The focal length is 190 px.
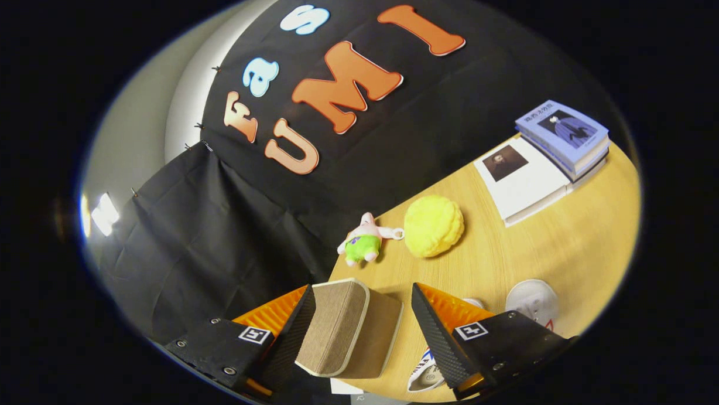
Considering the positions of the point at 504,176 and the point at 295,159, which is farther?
the point at 295,159

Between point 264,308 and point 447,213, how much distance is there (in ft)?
1.26

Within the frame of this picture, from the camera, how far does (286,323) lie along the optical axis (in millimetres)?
79

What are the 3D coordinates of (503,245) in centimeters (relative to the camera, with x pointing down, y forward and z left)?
(9.6, 29.3, -28.6)

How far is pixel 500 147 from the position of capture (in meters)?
0.44

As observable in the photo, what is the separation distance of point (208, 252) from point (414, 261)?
1.04m

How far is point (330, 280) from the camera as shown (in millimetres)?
758

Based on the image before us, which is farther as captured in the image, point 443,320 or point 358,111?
point 358,111

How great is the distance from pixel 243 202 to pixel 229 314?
796 mm

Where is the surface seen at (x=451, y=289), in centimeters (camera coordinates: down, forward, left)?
(20.2, 32.0, -18.7)

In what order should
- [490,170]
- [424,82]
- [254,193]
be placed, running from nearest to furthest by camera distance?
[490,170] < [424,82] < [254,193]

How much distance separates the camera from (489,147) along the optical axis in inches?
21.38

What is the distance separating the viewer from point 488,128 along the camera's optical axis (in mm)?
499

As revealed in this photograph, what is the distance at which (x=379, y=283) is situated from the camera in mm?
512

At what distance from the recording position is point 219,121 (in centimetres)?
88.4

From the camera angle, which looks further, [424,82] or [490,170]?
[424,82]

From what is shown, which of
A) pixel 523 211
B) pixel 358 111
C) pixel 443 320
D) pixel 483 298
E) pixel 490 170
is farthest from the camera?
pixel 358 111

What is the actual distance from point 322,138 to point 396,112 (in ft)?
1.12

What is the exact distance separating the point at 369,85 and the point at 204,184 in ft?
3.81

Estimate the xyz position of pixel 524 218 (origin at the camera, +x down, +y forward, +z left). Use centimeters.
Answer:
(3.5, 28.5, -34.0)

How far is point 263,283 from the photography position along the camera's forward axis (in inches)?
35.70

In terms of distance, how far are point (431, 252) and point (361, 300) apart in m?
0.19

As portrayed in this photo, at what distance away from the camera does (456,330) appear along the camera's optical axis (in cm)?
6.2
